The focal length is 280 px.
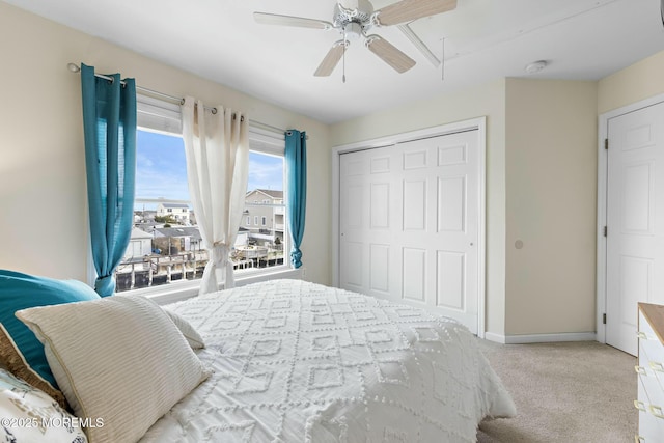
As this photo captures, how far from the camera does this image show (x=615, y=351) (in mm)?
2559

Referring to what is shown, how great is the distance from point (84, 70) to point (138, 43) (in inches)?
17.5

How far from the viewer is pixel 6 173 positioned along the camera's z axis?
5.72 ft

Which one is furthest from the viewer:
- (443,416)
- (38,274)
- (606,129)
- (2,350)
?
(606,129)

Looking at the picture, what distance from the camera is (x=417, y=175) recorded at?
11.1 ft

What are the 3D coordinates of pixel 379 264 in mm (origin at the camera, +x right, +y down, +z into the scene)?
(630, 568, 3752)

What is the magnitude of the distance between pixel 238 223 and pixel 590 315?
3.67 metres

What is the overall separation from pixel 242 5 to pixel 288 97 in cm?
139

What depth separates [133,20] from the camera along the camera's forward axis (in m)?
1.91

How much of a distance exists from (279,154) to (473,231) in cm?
242

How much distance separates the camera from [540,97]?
2.75m

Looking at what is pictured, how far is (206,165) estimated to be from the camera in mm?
2621

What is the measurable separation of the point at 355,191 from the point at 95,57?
2910 millimetres

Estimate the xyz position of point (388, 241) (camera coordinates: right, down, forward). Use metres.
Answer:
(0.74, 0.26, 3.66)

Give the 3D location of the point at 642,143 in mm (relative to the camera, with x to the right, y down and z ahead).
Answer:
(2701, -676, 2443)

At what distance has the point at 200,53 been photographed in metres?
2.31

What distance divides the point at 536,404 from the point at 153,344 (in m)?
2.29

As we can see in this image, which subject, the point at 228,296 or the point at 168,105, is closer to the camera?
the point at 228,296

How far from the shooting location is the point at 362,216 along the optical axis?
12.8 ft

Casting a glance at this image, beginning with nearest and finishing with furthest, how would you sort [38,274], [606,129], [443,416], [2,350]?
[2,350]
[443,416]
[38,274]
[606,129]

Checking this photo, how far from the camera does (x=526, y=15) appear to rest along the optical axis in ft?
6.06

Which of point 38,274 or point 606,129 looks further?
point 606,129

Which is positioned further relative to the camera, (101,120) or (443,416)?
(101,120)
